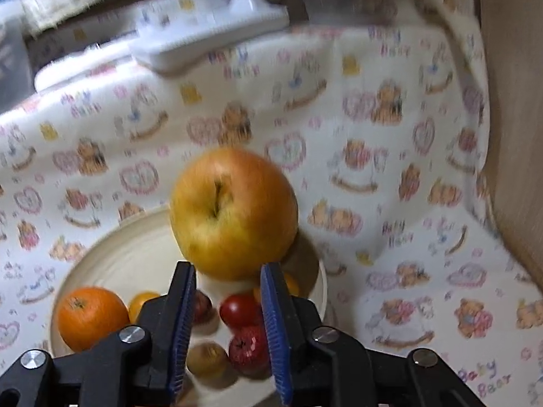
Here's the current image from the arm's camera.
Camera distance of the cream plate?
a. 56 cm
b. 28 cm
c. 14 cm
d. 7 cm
b. 28 cm
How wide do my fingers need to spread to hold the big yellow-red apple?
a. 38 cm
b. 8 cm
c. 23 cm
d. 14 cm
b. 8 cm
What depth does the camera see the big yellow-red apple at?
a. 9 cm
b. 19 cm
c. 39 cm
b. 19 cm
